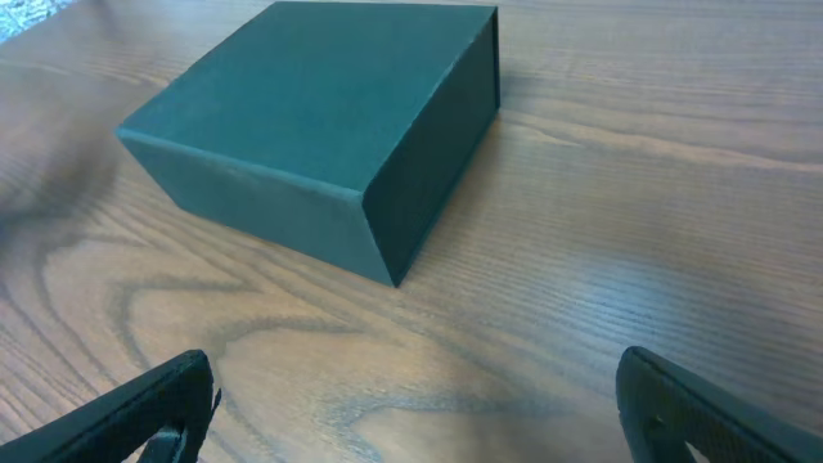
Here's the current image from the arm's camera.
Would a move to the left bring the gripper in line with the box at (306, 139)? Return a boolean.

true

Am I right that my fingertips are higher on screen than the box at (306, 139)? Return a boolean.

false

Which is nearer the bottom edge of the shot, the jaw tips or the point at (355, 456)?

the point at (355, 456)

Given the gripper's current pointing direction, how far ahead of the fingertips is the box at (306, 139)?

around 6.0 inches

